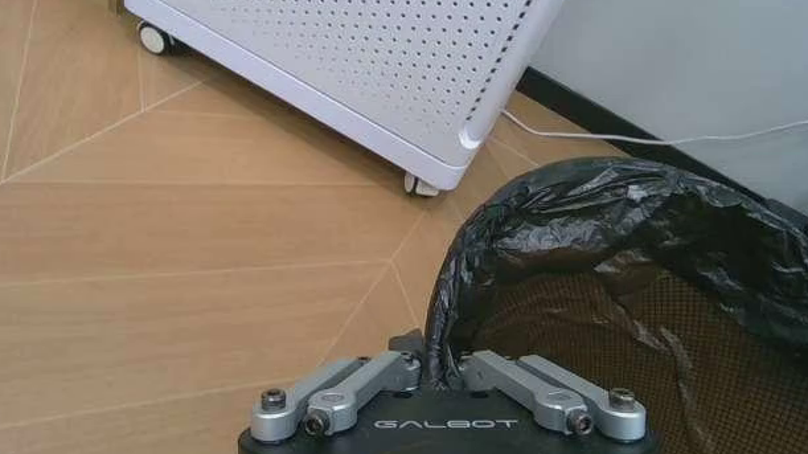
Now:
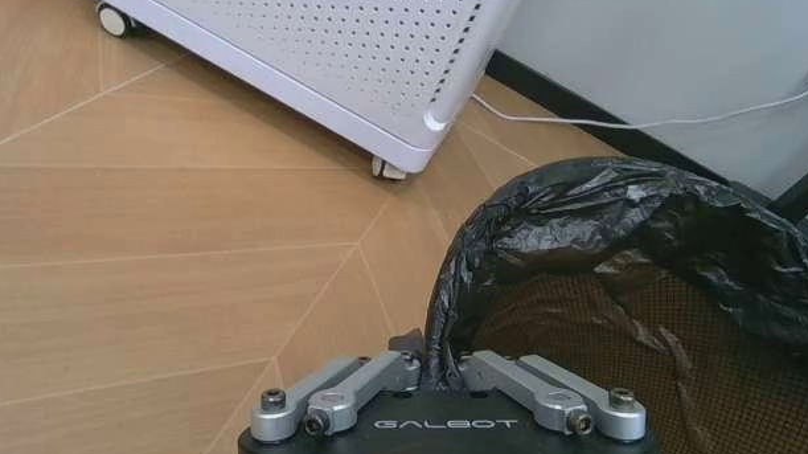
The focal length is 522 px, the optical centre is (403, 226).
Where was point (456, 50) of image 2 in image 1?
[493, 70]
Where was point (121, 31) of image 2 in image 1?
[160, 48]
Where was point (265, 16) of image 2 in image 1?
[302, 35]
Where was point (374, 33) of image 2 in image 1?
[411, 52]
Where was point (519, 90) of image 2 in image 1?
[548, 106]
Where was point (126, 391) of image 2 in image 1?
[166, 407]
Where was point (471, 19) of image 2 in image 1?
[509, 39]
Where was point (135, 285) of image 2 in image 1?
[174, 301]
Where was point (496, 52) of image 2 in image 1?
[528, 68]
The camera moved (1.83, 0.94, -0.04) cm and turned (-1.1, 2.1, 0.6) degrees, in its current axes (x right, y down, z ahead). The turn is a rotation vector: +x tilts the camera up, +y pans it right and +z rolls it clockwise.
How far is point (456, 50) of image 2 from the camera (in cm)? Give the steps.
In image 1: (493, 70)
Lens distortion: small
Without the rotation = (493, 70) rotated by (1.1, -2.1, -0.6) degrees = (472, 59)
Parallax in x = 472 − 456 = 16 px
Pixels from centre = 472 − 403 = 69 px
Depth = (focal length × move right − pixels from centre × move ahead) ÷ parallax = (522 × 1.83 − 69 × (-0.04)) ÷ 16 = (955.26 − (-2.76)) ÷ 16 = 958.02 ÷ 16 = 59.9 cm
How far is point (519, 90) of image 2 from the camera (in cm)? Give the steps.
In image 1: (548, 106)
Lens distortion: small
Without the rotation = (548, 106) rotated by (1.1, -2.1, -0.6) degrees = (527, 95)
Parallax in x = 527 − 519 = 8 px, too small to triangulate
Depth by eye ≈ 111.4 cm
